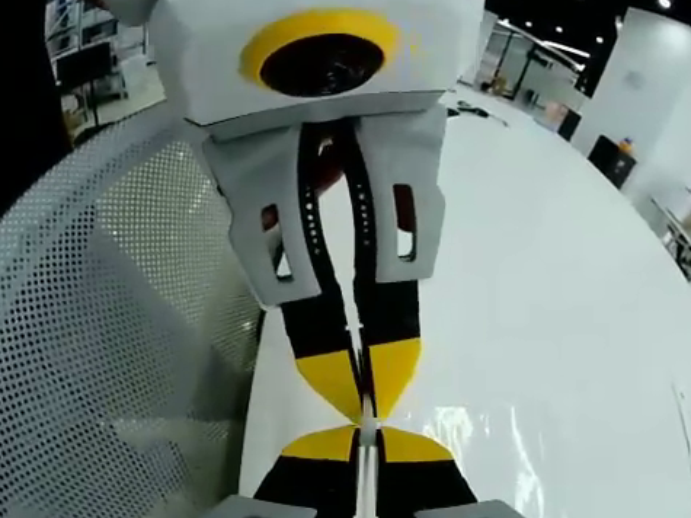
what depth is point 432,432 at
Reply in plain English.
The distance between the lens and point 432,432 is 18.6 centimetres.
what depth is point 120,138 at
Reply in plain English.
The distance between the lens and point 120,138 is 14.6 centimetres.
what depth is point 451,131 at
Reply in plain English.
The distance between the lens and point 451,131 is 66.7 centimetres.
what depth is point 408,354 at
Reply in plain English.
The distance between the lens and point 408,354 is 12.4 centimetres.
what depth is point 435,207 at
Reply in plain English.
The distance between the lens and point 435,207 is 11.3 centimetres.
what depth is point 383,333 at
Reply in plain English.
The distance between the lens and point 383,333 is 12.2 centimetres.
